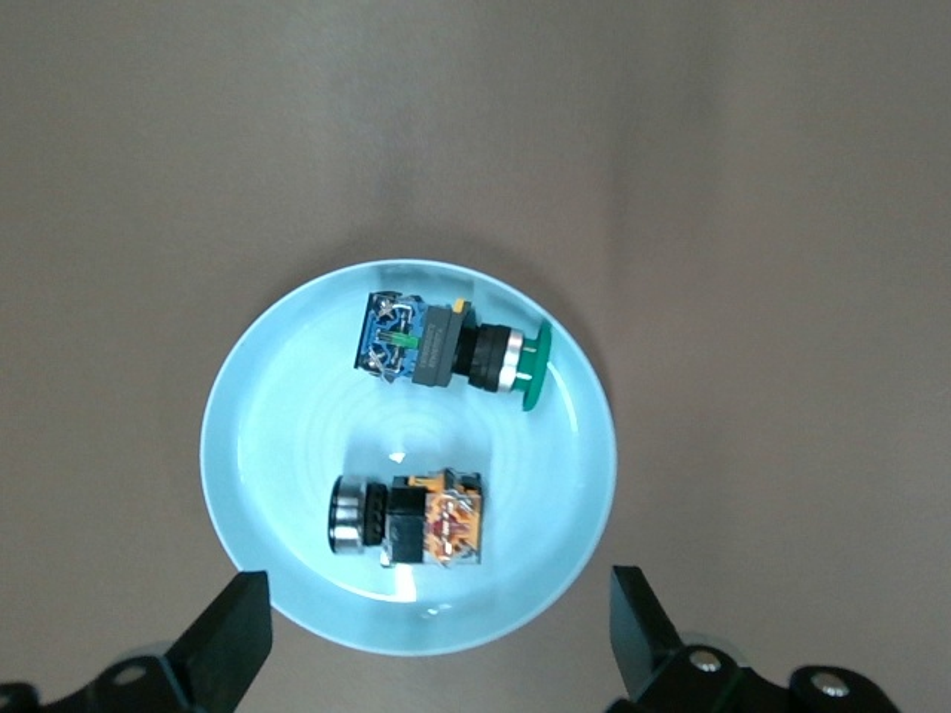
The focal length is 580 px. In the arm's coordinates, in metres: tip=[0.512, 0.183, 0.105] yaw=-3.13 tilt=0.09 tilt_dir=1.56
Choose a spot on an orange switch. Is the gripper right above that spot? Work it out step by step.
Orange switch: at (419, 520)
Going straight down, the gripper lands at: (458, 451)
Error right in the picture: about -0.016 m
Error up in the picture: about -0.021 m
Picture right, in the arm's axes = (cos(yaw), sin(yaw)) = (cos(-3.13), sin(-3.13)) = (-1.000, -0.012)
Picture up, in the arm's axes = (-sin(yaw), cos(yaw)) = (0.012, -1.000)
Move = error right * picture right + error up * picture up = -0.016 * (-1.000, -0.012) + (-0.021) * (0.012, -1.000) = (0.016, 0.021) m
Target = tip + move = (0.512, 0.183) + (0.016, 0.021) = (0.528, 0.204) m
Length of the move = sqrt(0.016^2 + 0.021^2) = 0.026 m
Lined up (within 0.02 m)? 0.026 >= 0.02, so no
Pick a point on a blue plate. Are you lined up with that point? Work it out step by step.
Blue plate: at (290, 431)
Going straight down, the gripper lands at: (458, 451)
Error right in the picture: about -0.079 m
Error up in the picture: about 0.012 m
Picture right, in the arm's axes = (cos(yaw), sin(yaw)) = (cos(-3.13), sin(-3.13)) = (-1.000, -0.012)
Picture up, in the arm's axes = (-sin(yaw), cos(yaw)) = (0.012, -1.000)
Move = error right * picture right + error up * picture up = -0.079 * (-1.000, -0.012) + 0.012 * (0.012, -1.000) = (0.079, -0.011) m
Target = tip + move = (0.512, 0.183) + (0.079, -0.011) = (0.591, 0.172) m
Length of the move = sqrt(0.079^2 + (-0.011)^2) = 0.080 m
Lined up (within 0.02 m)? 0.080 >= 0.02, so no
